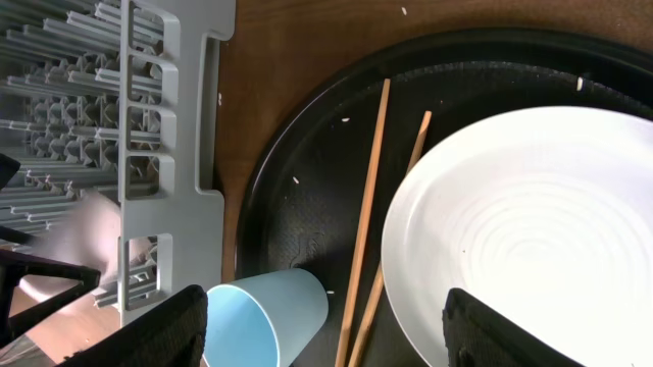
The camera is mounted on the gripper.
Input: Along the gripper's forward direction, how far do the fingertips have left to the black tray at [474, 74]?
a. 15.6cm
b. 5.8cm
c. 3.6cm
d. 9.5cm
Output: a. 15.6cm
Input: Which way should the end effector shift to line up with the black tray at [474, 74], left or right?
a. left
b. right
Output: b. right
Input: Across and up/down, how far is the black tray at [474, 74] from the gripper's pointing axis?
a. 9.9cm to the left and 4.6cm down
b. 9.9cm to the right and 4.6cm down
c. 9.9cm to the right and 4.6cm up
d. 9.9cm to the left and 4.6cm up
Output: c. 9.9cm to the right and 4.6cm up
